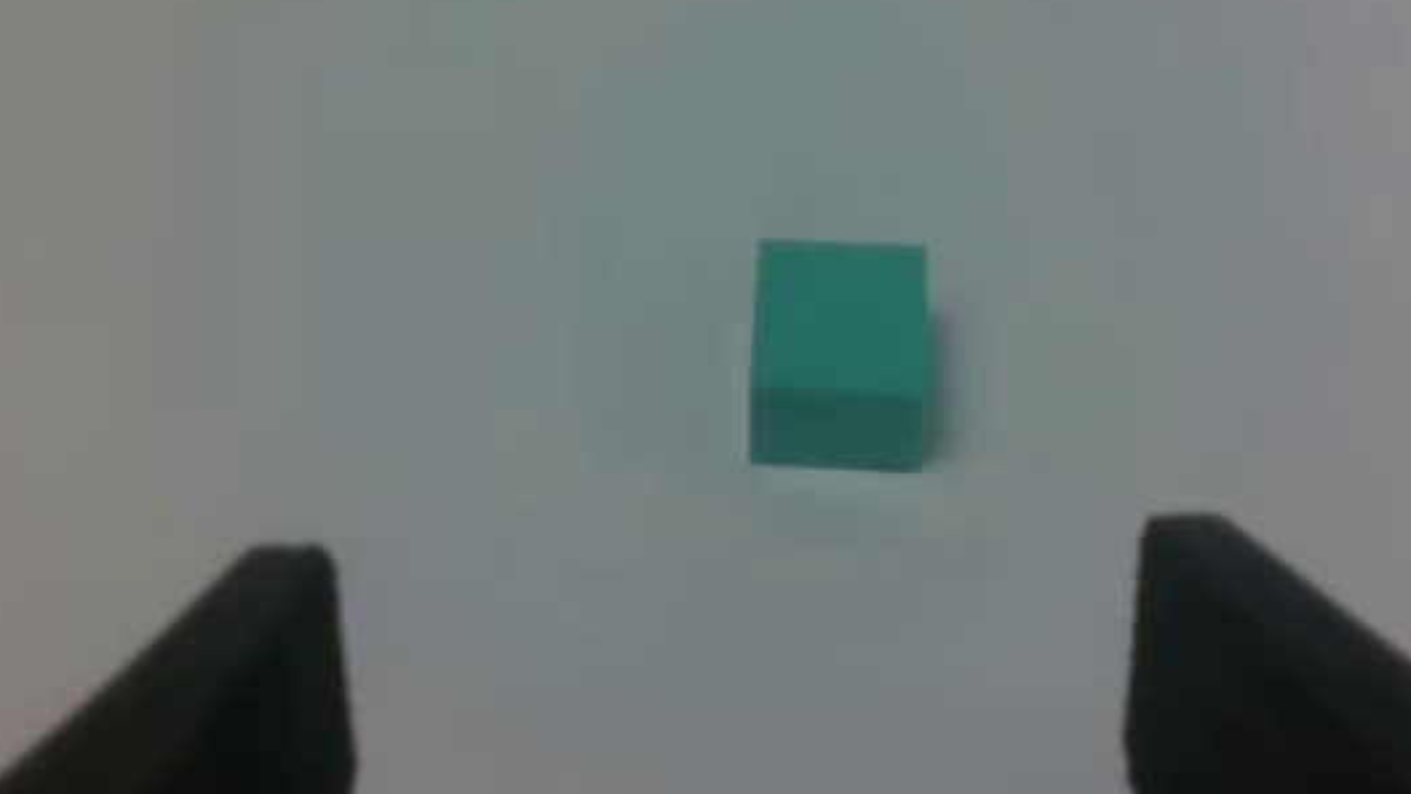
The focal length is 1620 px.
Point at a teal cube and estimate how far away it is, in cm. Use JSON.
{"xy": [840, 354], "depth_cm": 36.9}
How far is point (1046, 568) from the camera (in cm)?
37.4
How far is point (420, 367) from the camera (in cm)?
41.1
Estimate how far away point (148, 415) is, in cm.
40.5
